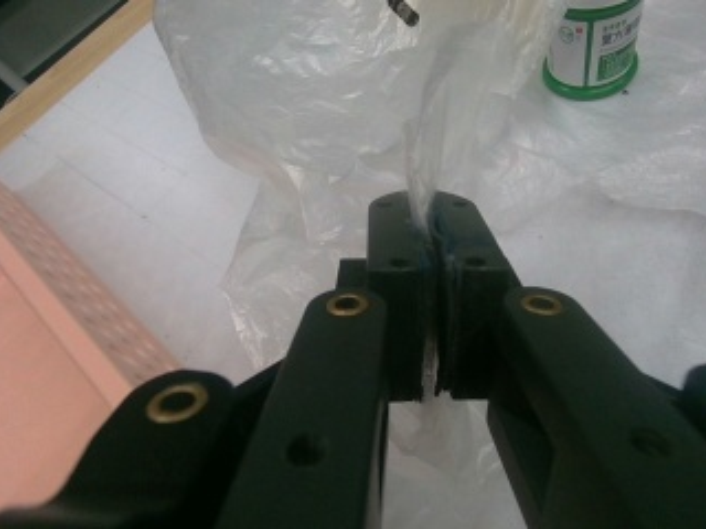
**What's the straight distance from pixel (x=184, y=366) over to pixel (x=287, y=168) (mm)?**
89 millimeters

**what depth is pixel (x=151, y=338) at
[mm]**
199 millimeters

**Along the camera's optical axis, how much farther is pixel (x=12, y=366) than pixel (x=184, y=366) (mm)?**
30 millimeters

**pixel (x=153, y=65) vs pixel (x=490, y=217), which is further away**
Pixel (x=153, y=65)

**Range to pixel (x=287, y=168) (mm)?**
196 millimeters

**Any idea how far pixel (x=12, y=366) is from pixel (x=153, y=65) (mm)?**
205 millimeters

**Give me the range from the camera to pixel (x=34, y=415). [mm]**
207 millimeters

